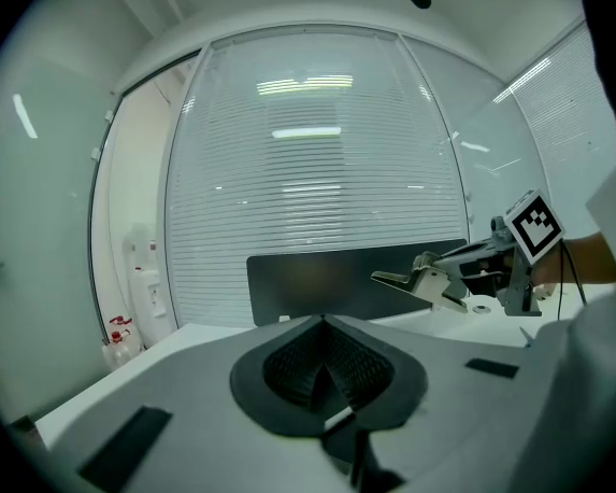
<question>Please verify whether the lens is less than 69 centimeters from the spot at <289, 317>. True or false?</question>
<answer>True.</answer>
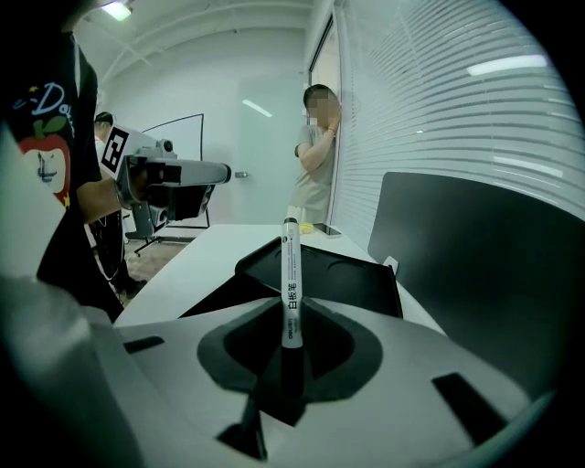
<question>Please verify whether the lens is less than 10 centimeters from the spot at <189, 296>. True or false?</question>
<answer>False.</answer>
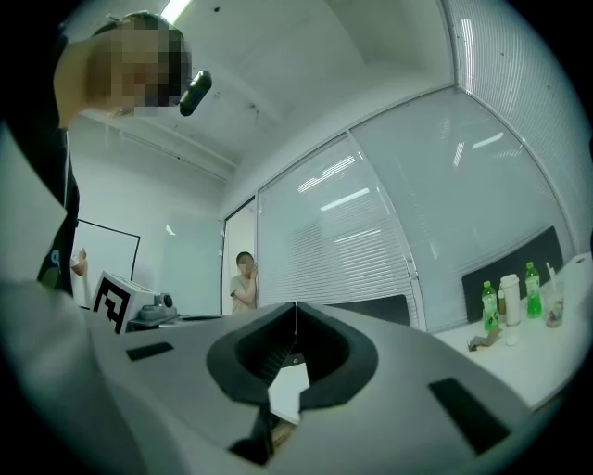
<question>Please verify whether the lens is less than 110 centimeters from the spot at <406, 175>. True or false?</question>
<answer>True.</answer>
